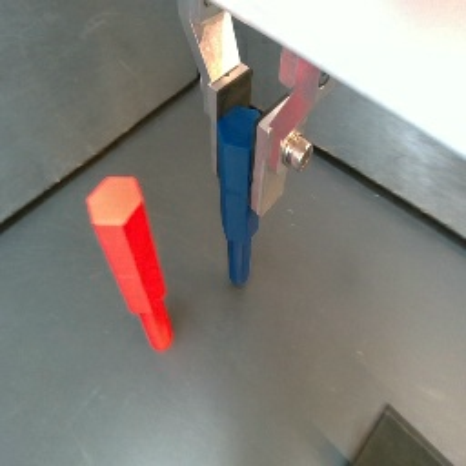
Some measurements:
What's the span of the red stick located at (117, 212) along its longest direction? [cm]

9.1

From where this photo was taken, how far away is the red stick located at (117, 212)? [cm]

11.1

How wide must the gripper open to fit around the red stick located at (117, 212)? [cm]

2.0

